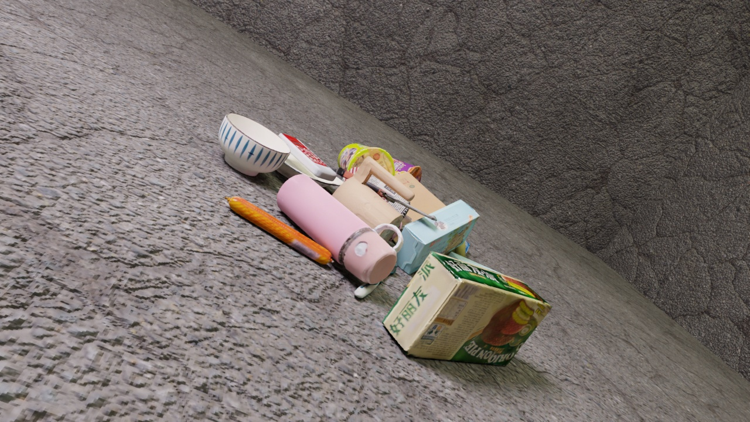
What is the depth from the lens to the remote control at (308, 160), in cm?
99.2
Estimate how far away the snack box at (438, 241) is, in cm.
93.6
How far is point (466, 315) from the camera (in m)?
0.675
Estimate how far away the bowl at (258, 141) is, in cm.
86.5
